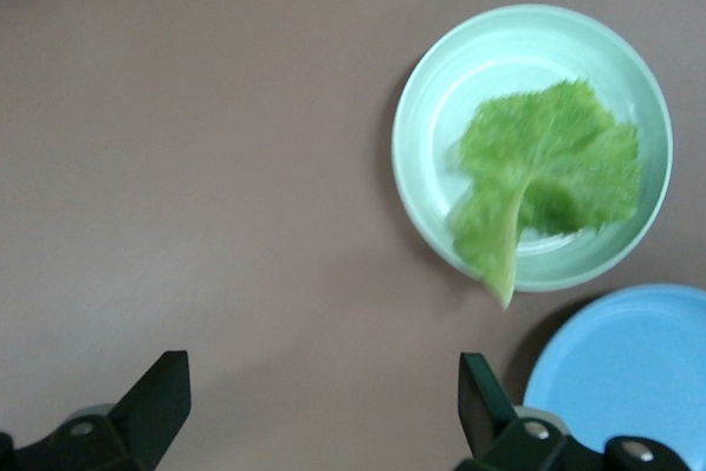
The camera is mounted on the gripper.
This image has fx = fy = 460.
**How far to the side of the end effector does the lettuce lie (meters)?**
Close to 0.151 m to the right.

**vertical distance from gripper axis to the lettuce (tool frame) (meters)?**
Around 0.080 m up, I think.

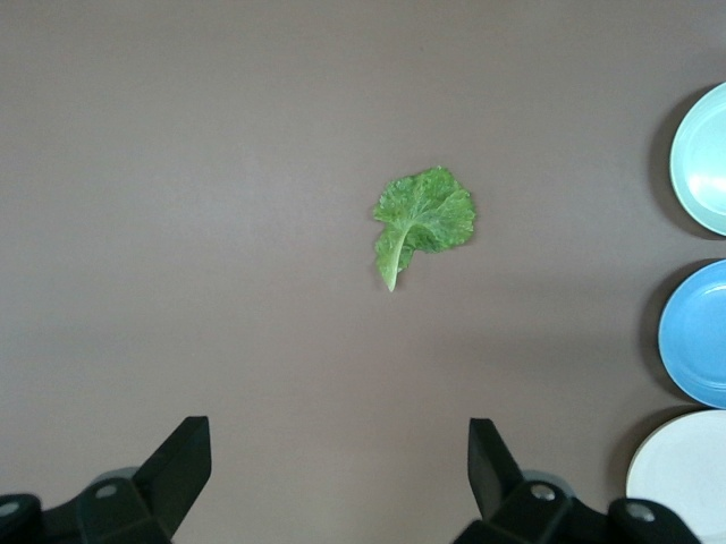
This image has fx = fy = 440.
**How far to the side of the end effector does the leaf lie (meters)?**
Close to 0.086 m to the right.

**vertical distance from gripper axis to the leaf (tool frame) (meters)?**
Around 0.114 m up, I think.

